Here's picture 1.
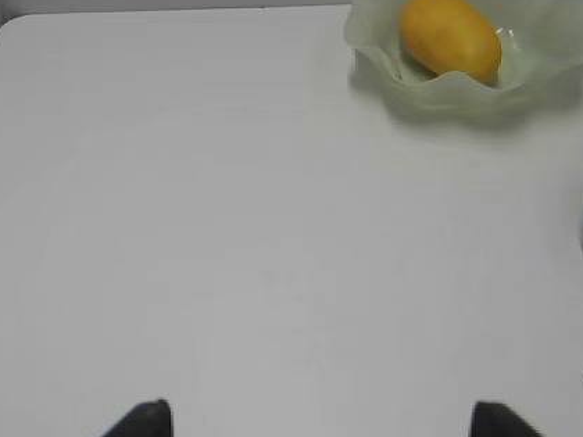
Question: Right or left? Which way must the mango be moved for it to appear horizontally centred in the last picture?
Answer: left

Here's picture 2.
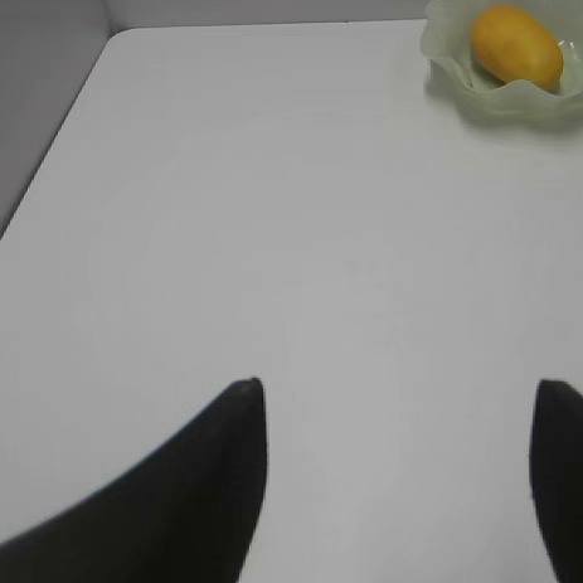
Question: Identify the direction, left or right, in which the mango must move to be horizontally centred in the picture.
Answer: left

